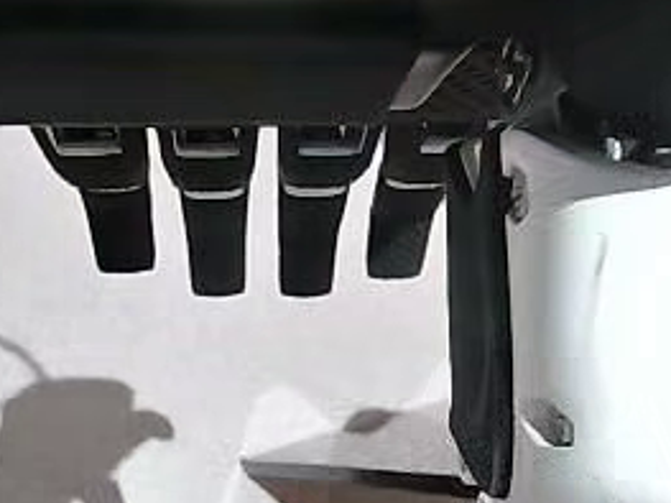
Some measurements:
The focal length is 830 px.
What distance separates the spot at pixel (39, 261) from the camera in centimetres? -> 59.8 centimetres.
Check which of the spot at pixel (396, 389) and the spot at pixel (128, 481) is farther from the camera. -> The spot at pixel (396, 389).
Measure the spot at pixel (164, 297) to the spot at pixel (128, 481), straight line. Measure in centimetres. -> 14.1 centimetres.
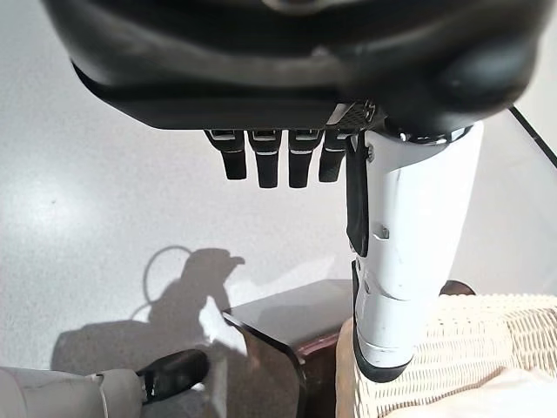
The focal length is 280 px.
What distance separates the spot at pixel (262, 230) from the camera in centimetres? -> 67.0 centimetres.
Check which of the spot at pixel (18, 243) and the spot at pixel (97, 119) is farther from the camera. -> The spot at pixel (97, 119).
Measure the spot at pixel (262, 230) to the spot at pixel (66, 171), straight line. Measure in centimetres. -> 42.5 centimetres.
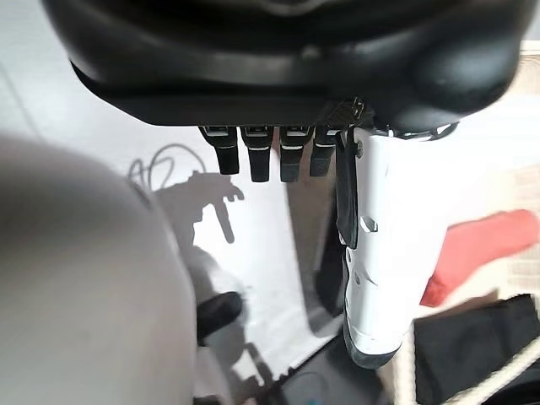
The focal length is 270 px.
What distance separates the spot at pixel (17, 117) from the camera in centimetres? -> 49.4 centimetres.
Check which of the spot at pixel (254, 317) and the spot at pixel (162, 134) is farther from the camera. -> The spot at pixel (162, 134).
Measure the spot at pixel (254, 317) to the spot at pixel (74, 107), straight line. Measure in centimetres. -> 50.4 centimetres.
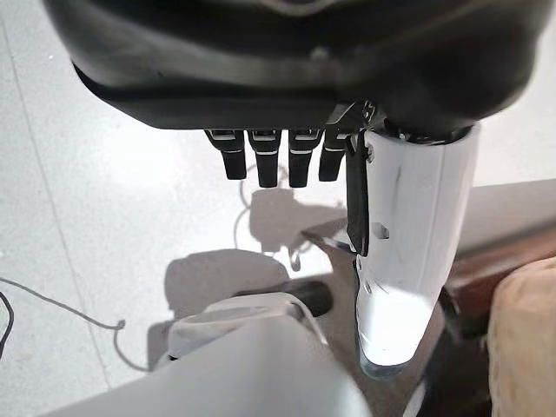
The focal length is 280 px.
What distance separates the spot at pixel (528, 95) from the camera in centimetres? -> 57.0 centimetres.
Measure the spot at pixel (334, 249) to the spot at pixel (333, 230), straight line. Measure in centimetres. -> 3.6 centimetres.
